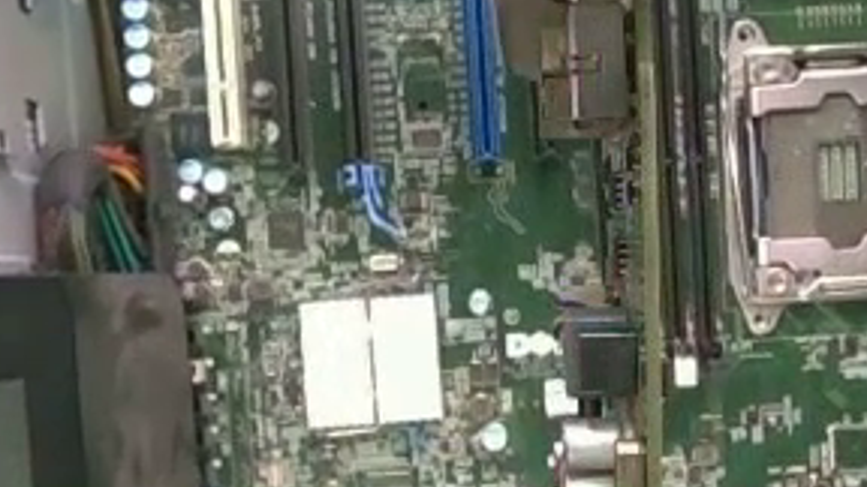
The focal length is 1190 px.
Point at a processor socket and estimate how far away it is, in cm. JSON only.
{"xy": [835, 130], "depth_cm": 39.1}
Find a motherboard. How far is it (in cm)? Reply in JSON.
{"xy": [398, 229], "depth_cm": 38.9}
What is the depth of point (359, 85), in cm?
38.4
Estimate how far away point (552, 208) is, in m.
0.391
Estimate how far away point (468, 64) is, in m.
0.381
